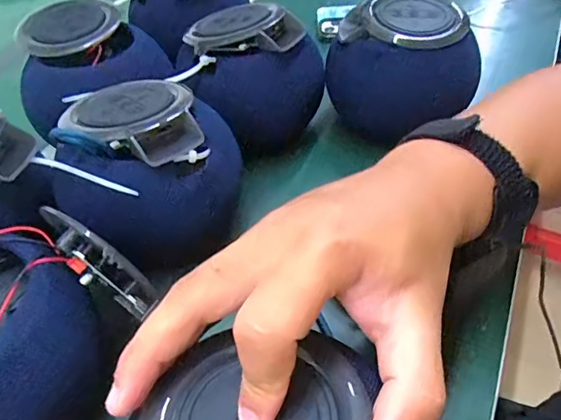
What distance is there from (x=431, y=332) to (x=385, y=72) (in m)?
0.268

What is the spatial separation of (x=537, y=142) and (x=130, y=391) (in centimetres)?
30.6

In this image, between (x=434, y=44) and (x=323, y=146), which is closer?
(x=434, y=44)

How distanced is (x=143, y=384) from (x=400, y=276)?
111mm

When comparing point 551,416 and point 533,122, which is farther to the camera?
point 551,416

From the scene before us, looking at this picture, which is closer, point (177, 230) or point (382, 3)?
point (177, 230)

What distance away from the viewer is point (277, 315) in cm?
16.8

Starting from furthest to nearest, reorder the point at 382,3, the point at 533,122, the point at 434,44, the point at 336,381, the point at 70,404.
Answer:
the point at 382,3 > the point at 434,44 > the point at 533,122 > the point at 70,404 > the point at 336,381

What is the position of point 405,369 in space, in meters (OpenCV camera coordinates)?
(0.047, 0.060, 0.184)

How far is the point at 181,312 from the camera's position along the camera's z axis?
0.629ft

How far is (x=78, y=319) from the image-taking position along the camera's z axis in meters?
0.275

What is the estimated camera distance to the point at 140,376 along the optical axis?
19.1 centimetres

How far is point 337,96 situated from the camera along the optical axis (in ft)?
1.480

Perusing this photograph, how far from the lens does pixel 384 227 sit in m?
0.204

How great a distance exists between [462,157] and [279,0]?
0.581 meters

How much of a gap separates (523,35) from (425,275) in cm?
56.7

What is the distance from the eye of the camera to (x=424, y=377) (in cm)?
18.3

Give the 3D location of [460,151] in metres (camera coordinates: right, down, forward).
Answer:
(0.094, -0.030, 0.255)

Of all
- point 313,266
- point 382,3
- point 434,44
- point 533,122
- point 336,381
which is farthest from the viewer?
point 382,3

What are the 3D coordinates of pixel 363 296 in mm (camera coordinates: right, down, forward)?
(34, 35, 201)

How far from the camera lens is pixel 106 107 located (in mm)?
336

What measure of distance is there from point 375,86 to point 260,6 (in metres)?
0.121

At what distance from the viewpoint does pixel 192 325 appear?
0.194 meters
